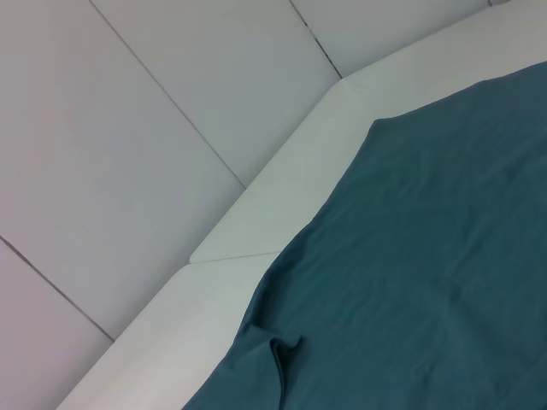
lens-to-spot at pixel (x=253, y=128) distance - 108.9 centimetres
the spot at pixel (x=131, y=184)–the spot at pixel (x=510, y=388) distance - 74.3 centimetres
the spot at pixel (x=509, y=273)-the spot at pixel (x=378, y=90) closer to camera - The spot at pixel (x=509, y=273)
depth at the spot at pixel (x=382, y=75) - 102.8 centimetres
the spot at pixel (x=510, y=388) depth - 32.1 centimetres
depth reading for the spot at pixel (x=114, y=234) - 90.1 centimetres
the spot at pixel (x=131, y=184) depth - 92.5 centimetres
